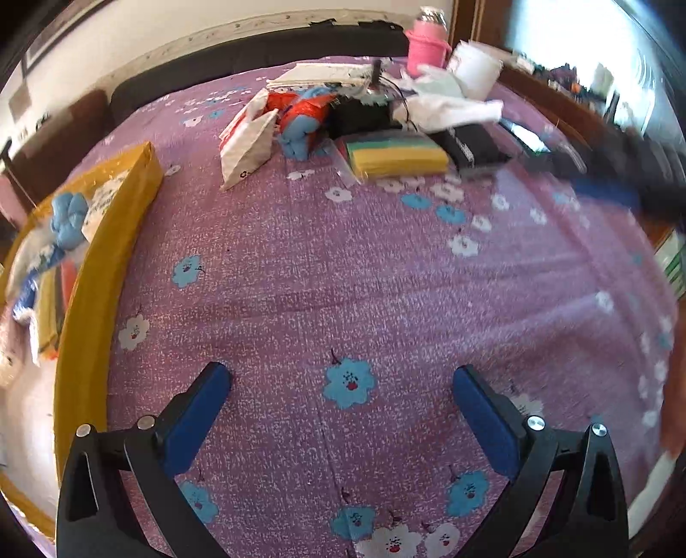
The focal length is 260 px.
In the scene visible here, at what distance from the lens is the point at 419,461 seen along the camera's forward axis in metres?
0.09

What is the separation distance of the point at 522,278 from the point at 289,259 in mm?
148

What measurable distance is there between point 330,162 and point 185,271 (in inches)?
5.63

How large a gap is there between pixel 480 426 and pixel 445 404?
0.03 m

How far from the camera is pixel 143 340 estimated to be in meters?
0.12

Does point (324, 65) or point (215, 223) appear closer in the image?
point (215, 223)

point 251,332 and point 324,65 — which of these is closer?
point 251,332

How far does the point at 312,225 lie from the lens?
0.536 ft

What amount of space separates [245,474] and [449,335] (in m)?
0.12

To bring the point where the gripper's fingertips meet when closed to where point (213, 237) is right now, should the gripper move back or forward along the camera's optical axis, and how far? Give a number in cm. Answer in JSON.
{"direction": "forward", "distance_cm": 2.8}

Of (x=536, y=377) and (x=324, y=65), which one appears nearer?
(x=536, y=377)

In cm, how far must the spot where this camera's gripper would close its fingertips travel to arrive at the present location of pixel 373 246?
6.7

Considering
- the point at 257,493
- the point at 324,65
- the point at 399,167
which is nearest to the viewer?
the point at 257,493

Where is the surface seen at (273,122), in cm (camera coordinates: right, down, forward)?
(-5.2, -12.4, 16.5)

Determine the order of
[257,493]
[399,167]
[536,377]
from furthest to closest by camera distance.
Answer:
[399,167] > [536,377] > [257,493]

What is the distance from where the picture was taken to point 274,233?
159mm

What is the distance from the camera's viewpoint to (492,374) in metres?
0.11

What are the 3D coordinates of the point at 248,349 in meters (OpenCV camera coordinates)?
(-0.045, 0.029, 0.119)

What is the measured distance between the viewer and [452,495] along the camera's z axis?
81 millimetres

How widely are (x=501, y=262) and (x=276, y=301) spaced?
14.2 centimetres

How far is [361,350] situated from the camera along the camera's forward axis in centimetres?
12.0

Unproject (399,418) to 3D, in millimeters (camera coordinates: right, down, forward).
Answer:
(25, 56, 102)

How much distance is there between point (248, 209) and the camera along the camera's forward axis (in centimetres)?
17.2

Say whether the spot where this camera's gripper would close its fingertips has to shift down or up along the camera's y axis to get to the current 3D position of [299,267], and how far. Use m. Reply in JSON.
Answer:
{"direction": "up", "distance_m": 0.047}

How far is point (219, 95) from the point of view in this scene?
36.5 cm

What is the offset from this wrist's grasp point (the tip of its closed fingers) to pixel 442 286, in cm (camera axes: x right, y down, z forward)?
(5.6, -3.6, 0.9)
